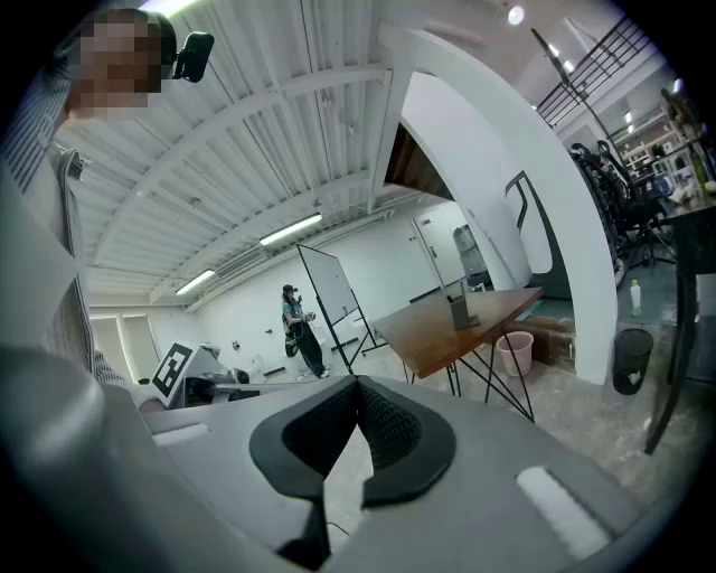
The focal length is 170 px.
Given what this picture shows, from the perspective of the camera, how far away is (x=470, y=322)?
52.1 cm

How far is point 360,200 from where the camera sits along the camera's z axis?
10.320ft

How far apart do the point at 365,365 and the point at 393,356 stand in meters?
0.429

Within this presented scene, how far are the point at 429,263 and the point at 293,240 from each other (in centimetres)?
327.3

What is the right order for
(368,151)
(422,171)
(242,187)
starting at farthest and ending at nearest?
(422,171)
(368,151)
(242,187)

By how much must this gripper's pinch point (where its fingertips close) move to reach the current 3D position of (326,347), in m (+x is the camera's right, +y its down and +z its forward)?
(-0.657, 1.150, 3.170)

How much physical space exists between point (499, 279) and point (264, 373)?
4.801 m

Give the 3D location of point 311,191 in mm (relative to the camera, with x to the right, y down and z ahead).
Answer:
(-745, -1507, 2400)

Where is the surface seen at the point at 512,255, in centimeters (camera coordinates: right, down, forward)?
(138.7, -29.0, 120.4)

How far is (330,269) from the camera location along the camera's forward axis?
221.0 cm

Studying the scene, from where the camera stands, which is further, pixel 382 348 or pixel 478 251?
pixel 382 348

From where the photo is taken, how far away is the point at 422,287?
3881 millimetres

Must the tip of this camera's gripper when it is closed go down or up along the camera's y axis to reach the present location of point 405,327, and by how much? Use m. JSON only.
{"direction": "down", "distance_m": 0.161}

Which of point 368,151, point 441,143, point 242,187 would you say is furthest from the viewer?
point 368,151

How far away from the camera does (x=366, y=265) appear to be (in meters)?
3.887

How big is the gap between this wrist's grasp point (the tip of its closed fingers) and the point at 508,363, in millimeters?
1433

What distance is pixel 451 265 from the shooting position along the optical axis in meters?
3.904

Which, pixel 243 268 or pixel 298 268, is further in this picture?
pixel 298 268

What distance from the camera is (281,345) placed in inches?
145.18

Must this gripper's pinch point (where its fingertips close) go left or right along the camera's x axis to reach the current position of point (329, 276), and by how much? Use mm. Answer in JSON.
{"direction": "left", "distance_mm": 356}

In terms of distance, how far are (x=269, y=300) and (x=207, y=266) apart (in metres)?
1.582

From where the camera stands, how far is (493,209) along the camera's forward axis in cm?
125.7

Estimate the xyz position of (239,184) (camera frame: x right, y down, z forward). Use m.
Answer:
(-1.488, -1.298, 1.664)

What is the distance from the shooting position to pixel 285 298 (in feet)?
8.256

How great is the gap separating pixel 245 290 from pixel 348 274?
101.18 inches

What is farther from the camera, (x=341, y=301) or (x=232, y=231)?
(x=232, y=231)

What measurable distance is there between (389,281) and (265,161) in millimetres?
3221
